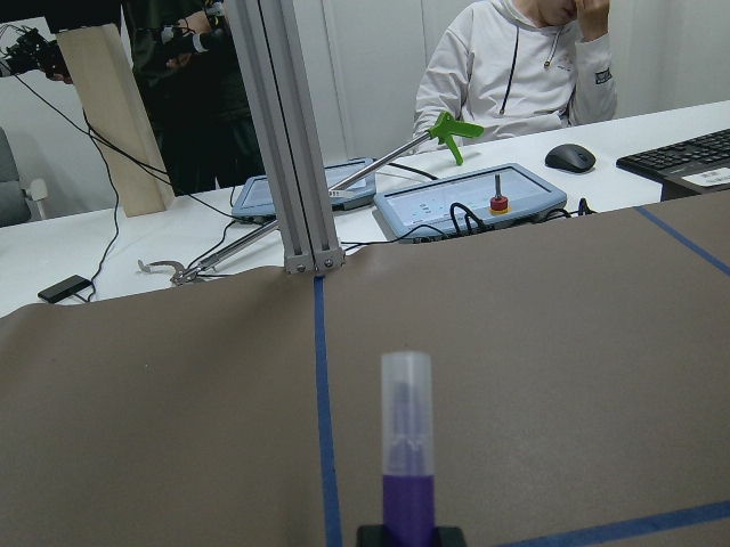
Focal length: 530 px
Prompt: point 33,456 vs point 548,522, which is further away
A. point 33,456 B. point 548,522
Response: A

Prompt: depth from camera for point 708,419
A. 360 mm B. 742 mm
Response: A

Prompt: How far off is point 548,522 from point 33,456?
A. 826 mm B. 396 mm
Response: B

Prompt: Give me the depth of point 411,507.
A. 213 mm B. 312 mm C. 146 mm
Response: C

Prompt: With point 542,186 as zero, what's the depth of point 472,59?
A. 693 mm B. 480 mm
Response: A

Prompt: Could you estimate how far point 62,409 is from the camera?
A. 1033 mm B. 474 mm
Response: B

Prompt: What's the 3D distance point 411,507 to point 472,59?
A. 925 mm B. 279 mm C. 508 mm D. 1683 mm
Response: D

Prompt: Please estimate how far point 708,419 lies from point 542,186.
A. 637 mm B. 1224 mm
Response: A

